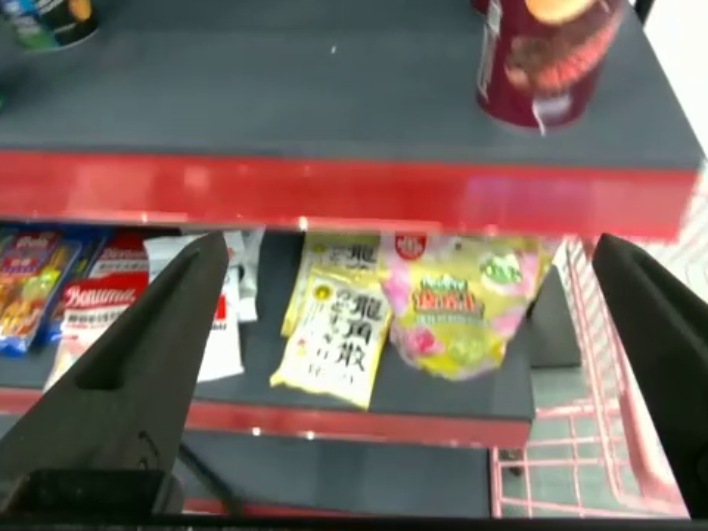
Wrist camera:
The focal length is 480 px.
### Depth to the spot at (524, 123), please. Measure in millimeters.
Approximately 269 millimeters.

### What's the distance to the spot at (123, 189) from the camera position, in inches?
Around 11.8 inches.

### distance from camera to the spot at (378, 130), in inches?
Roughly 11.2 inches from the viewpoint.

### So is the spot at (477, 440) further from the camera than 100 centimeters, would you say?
No.

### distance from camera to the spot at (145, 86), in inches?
About 13.3 inches.

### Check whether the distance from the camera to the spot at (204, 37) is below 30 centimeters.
No.

